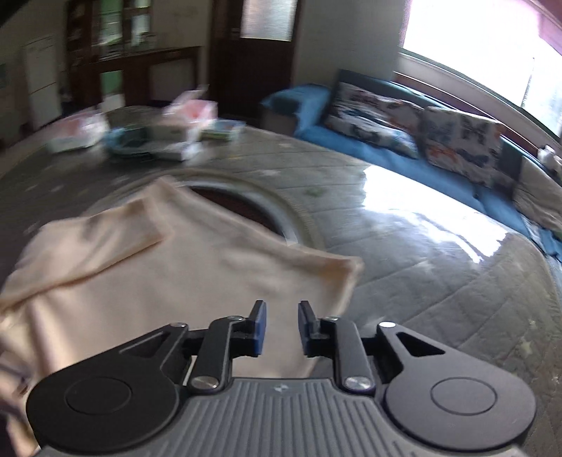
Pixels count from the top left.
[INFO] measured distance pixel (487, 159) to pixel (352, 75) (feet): 3.7
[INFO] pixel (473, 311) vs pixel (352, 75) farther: pixel (352, 75)
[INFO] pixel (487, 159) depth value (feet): 4.3
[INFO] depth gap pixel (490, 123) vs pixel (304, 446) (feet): 3.9
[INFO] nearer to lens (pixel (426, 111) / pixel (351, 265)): pixel (351, 265)
